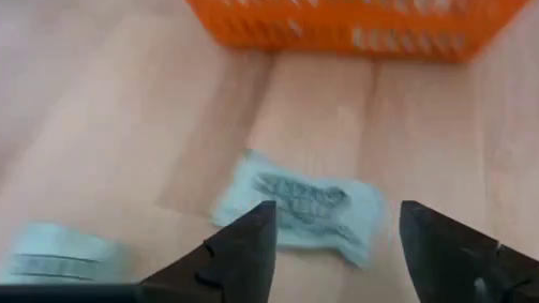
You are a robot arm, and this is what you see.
> Depth estimate for the tray seen at (334, 12), please. (Unit: centimeters)
It's about 14.2 cm away.
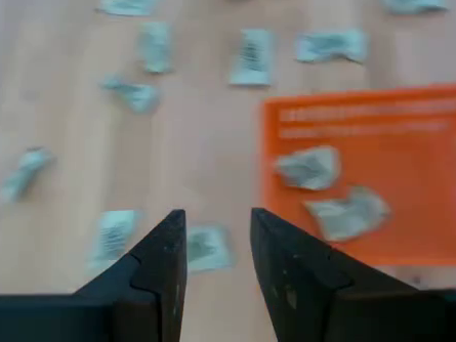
> Depth estimate for the tray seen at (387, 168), please. (Unit: centimeters)
It's about 25.4 cm away.
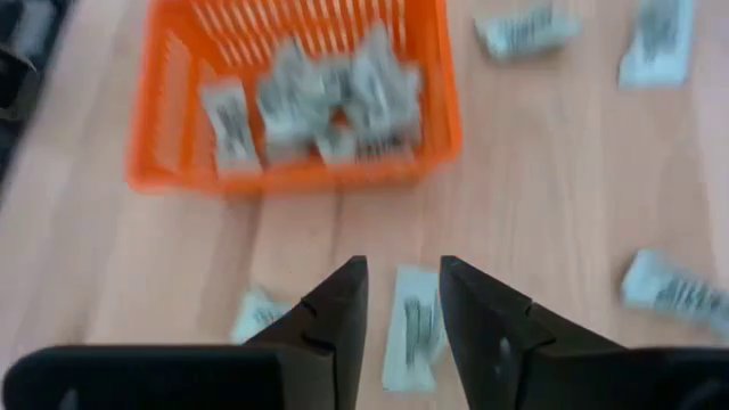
> Depth estimate for the orange tray seen at (444, 137), please. (Unit: centimeters)
It's about 15.8 cm away.
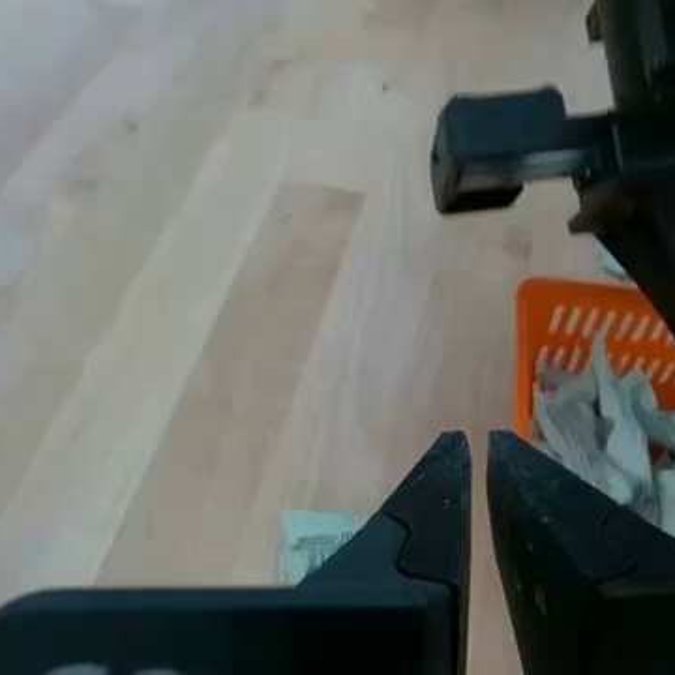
> Depth estimate for the bin seen at (565, 323), please. (Unit: centimeters)
It's about 24.9 cm away.
